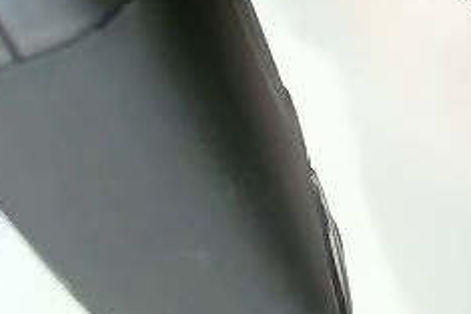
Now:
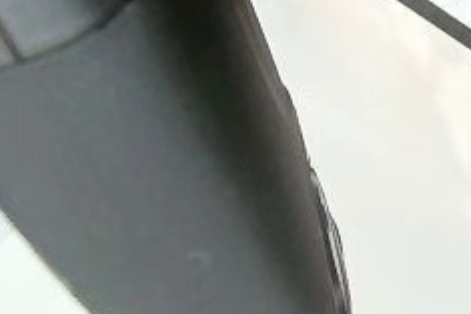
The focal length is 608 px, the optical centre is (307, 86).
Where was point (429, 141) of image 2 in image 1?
[452, 105]
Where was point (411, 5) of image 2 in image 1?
out of view
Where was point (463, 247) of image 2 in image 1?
out of view
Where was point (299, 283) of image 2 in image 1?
on the gripper
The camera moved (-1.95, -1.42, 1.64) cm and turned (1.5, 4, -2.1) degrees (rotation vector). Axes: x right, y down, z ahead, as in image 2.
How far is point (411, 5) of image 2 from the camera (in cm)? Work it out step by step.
Same point in image 1: out of view, so can't triangulate
Estimated depth ≈ 82.2 cm
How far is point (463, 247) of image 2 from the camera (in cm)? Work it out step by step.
Same point in image 1: out of view, so can't triangulate
Estimated depth ≈ 49.3 cm
